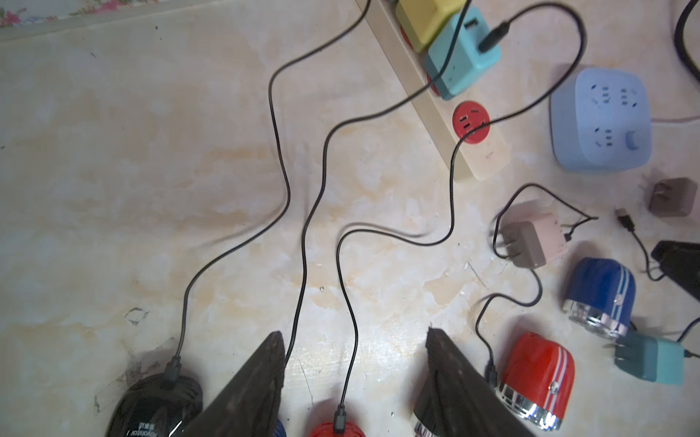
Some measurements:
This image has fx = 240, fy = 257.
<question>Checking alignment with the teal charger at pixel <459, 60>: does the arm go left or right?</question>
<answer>right</answer>
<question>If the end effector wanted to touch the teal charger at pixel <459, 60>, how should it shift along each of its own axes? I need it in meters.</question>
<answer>right 0.077 m, up 0.099 m, forward 0.140 m</answer>
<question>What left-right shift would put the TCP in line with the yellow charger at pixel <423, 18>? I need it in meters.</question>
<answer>right 0.053 m</answer>
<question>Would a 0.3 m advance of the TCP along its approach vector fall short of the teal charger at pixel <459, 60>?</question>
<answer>no</answer>
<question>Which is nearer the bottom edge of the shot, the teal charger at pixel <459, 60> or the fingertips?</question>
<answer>the fingertips</answer>
